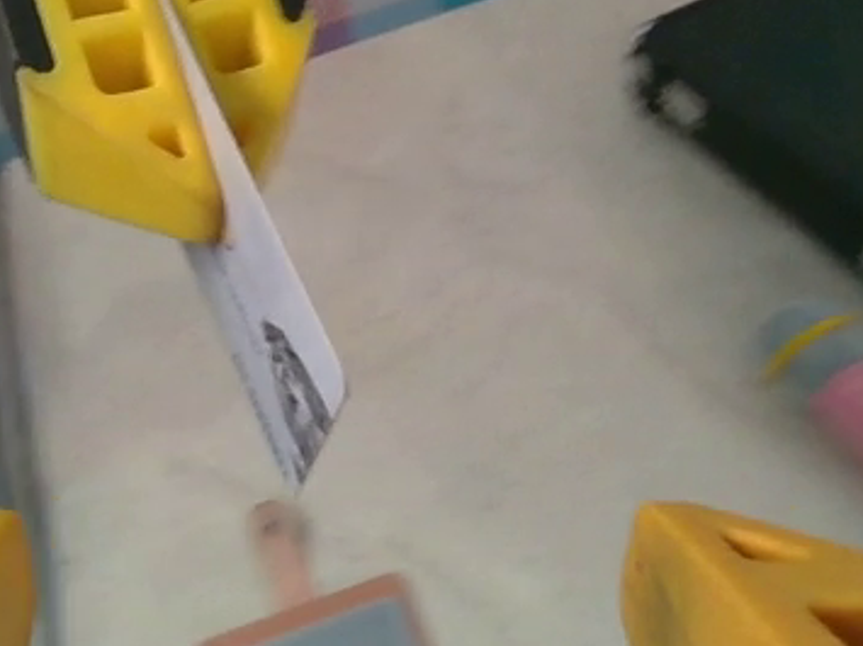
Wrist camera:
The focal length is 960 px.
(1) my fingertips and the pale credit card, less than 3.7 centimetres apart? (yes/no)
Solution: no
